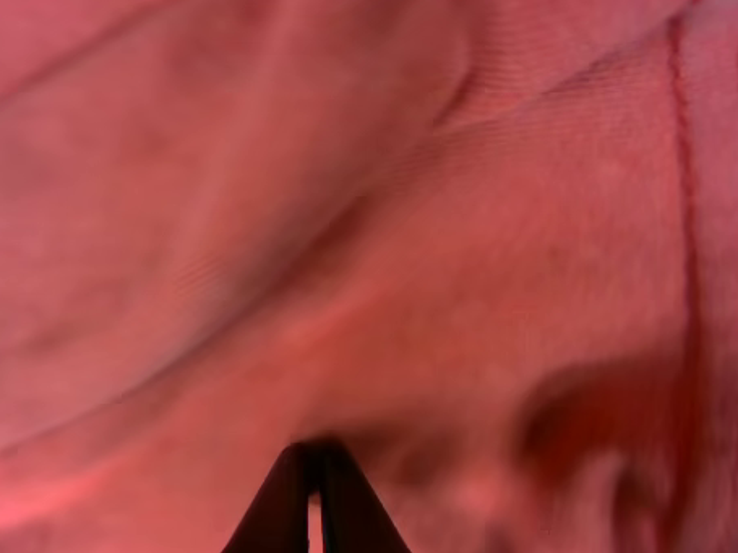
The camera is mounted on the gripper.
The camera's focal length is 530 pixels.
Using depth, how far is the spot at pixel column 394, row 424 from the spot at pixel column 294, row 342?
(a) 0.024 m
(b) 0.013 m
Answer:
(a) 0.024 m
What's the camera depth reading for the spot at pixel column 484, row 422?
(a) 0.054 m
(b) 0.097 m
(c) 0.173 m
Answer:
(b) 0.097 m
How much distance lies between the spot at pixel column 336, row 430 and the spot at pixel column 623, row 242, point to point?
(a) 0.060 m
(b) 0.113 m
(c) 0.212 m
(d) 0.398 m
Answer:
(a) 0.060 m
I'd like the distance from the camera to the spot at pixel column 613, row 182.
(a) 0.150 m
(b) 0.085 m
(c) 0.264 m
(d) 0.466 m
Answer:
(b) 0.085 m
At what distance from the camera does the spot at pixel column 294, row 342 appear?
(a) 0.096 m
(b) 0.207 m
Answer:
(a) 0.096 m
Roughly how far is the spot at pixel column 484, row 422 from the spot at pixel column 432, row 493 in the actual scene, in m?
Answer:
0.017 m.
What depth does the camera see the spot at pixel column 623, row 242 at?
(a) 0.043 m
(b) 0.022 m
(c) 0.087 m
Answer:
(c) 0.087 m
What is the depth value of the spot at pixel column 432, row 493?
(a) 0.059 m
(b) 0.034 m
(c) 0.100 m
Answer:
(c) 0.100 m
